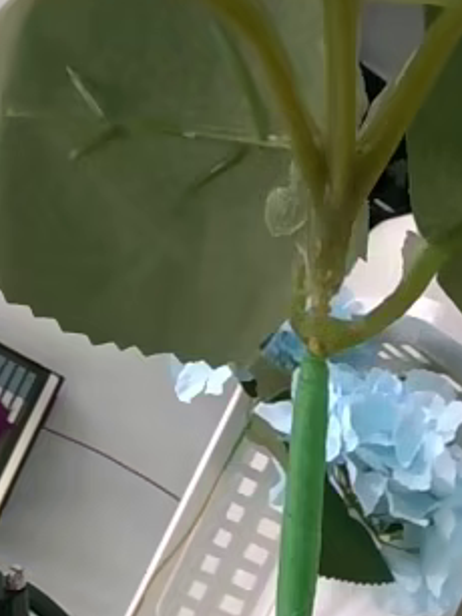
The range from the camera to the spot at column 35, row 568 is 2038 mm.
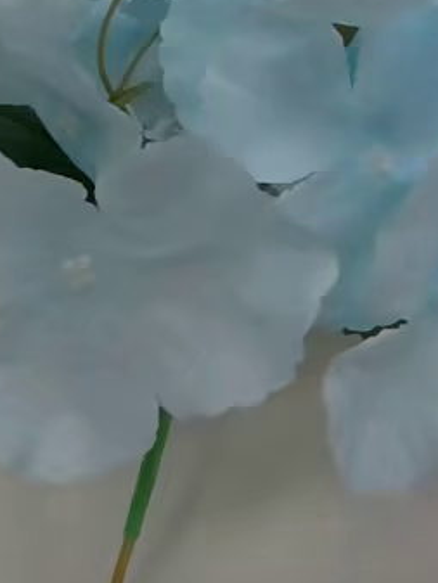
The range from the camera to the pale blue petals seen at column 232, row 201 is 91 mm.
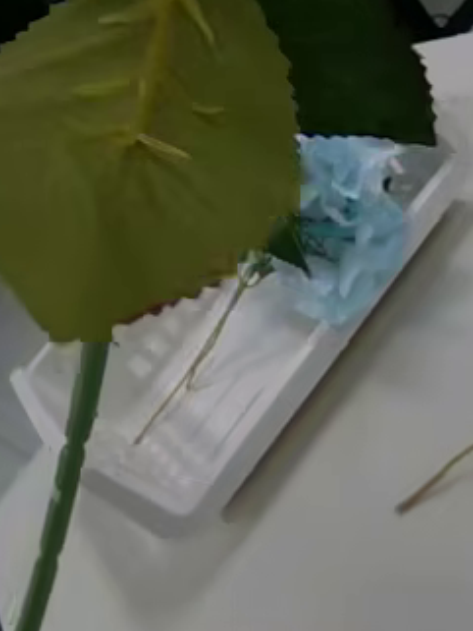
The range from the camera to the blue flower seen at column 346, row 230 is 506 mm.
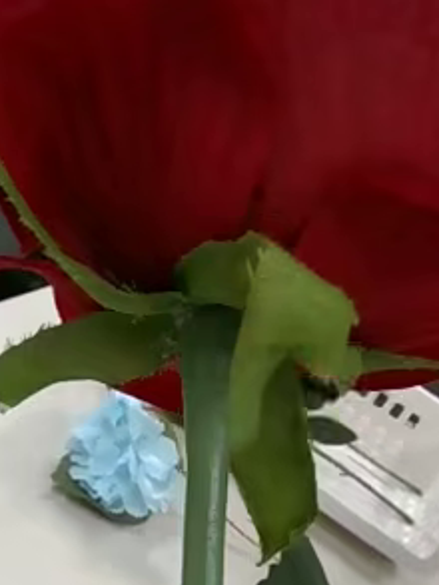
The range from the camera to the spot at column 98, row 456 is 638 mm.
